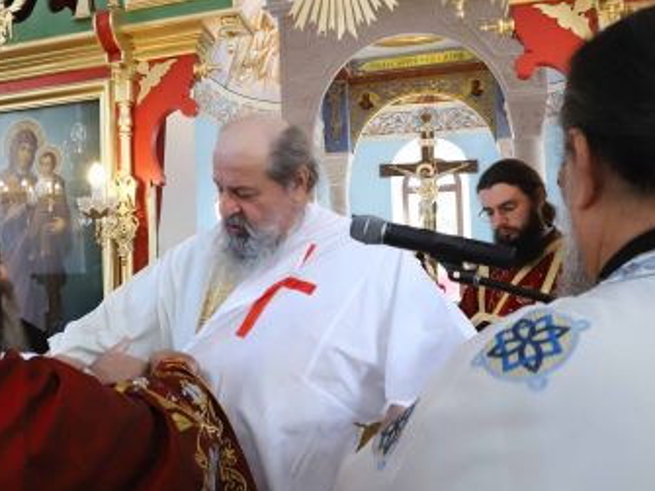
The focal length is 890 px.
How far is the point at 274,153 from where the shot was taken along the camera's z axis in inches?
112

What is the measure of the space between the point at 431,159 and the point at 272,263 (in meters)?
6.13

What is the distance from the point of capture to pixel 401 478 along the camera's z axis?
3.89ft

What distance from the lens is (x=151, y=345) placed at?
302 centimetres

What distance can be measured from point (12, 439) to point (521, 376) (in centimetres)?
76

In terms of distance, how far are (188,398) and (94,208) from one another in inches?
125

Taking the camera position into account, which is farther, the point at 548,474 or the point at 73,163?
the point at 73,163

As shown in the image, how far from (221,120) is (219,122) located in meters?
0.08

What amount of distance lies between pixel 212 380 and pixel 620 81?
152 cm

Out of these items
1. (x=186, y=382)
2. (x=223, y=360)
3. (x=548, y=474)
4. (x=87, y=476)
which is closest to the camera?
(x=548, y=474)

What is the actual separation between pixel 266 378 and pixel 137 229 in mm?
2715

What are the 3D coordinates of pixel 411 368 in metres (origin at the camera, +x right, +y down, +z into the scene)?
(0.22, 0.34, 2.52)

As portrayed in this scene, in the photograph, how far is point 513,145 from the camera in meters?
4.48

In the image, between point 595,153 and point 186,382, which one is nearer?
point 595,153

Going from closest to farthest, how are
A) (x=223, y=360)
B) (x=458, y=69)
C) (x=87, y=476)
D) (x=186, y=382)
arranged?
(x=87, y=476) → (x=186, y=382) → (x=223, y=360) → (x=458, y=69)

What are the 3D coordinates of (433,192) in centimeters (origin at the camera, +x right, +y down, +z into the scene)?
(98, -51, 879)

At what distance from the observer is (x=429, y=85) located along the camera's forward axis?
8.15 m

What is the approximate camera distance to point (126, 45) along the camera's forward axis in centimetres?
499

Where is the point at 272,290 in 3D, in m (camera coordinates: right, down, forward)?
(-0.17, 0.13, 2.59)

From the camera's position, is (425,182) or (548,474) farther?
(425,182)

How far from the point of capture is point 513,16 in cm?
443

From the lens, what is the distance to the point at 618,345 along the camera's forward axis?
1.09 metres

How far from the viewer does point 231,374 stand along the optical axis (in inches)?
95.2
